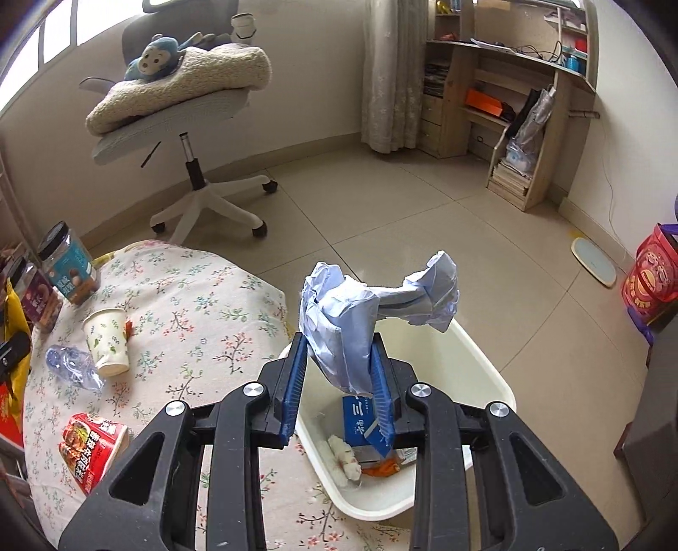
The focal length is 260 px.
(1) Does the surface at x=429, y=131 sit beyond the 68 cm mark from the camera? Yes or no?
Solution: yes
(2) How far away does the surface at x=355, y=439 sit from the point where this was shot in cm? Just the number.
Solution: 38.7
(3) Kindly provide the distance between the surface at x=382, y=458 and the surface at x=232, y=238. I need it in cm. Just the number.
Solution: 80.8
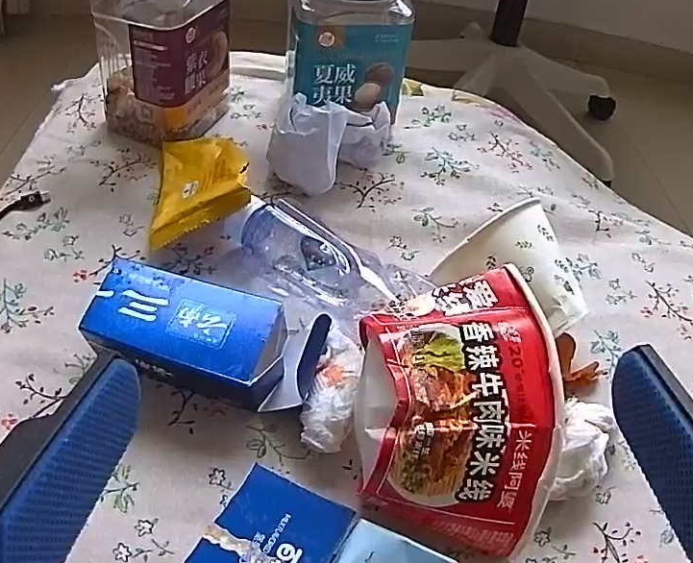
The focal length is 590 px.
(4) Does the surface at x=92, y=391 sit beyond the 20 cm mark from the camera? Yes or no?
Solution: no
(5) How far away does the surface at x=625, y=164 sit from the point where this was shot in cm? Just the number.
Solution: 103.8
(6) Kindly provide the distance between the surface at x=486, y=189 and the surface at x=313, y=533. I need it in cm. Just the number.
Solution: 31.4
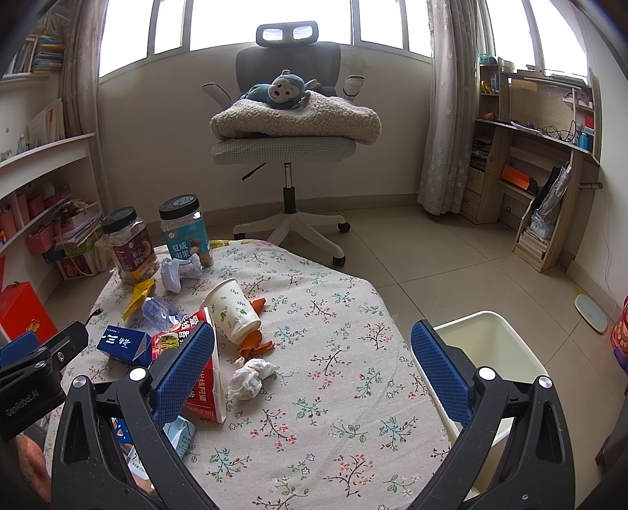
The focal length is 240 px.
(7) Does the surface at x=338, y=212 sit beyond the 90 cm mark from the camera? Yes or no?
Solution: yes
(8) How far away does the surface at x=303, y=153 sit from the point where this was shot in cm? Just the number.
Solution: 69.9
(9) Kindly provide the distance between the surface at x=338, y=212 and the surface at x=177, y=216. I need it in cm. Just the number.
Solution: 114.4
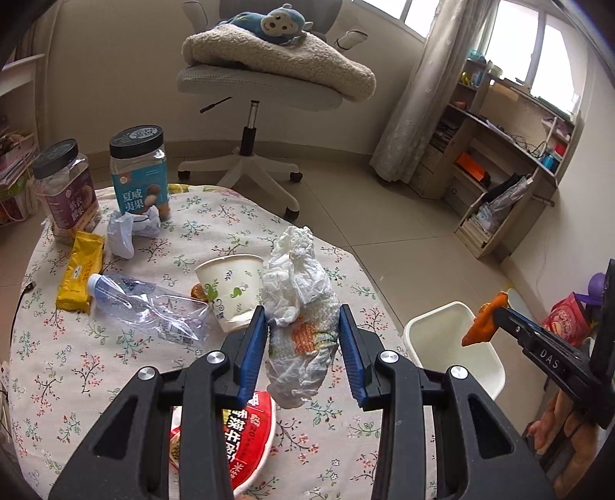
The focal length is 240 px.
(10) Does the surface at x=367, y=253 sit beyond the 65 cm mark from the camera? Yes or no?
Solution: yes
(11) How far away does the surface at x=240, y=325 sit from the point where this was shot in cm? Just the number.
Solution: 23.6
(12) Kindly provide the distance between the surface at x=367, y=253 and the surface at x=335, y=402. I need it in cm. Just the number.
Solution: 70.8
